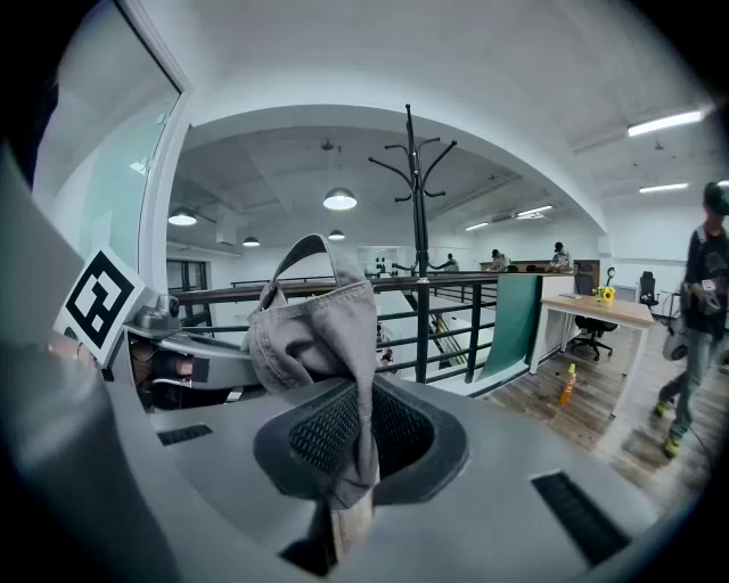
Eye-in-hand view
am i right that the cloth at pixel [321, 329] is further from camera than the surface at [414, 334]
No.
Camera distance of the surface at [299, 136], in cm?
207.5 centimetres.
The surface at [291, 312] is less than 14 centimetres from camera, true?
Yes.
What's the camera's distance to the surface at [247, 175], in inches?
109.1 inches.
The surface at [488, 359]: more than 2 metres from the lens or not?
No.
